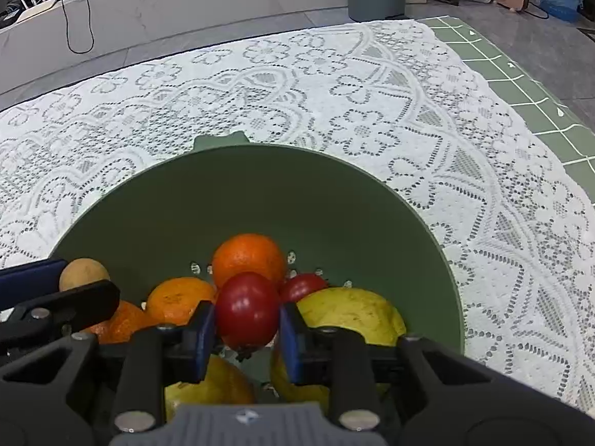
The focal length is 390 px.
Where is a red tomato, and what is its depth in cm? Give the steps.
Pixel: (246, 306)
Endpoints: (246, 272), (249, 346)
Size in pixels = sqrt((249 - 246)^2 + (346 - 272)^2) = 74 px
Physical size: about 2.8 cm
Depth = focal length * physical size / size in pixels = 390 * 2.8 / 74 = 14.8 cm
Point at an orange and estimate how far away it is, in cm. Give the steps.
Pixel: (255, 253)
Endpoints: (212, 261), (285, 261)
Size in pixels = 285 - 212 = 73 px
Physical size: about 4.2 cm
Depth = focal length * physical size / size in pixels = 390 * 4.2 / 73 = 22.4 cm
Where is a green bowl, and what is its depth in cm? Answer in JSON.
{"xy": [337, 223], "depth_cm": 20.9}
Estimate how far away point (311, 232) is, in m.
0.23
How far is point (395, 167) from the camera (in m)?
0.30
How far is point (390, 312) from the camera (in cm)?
16.2
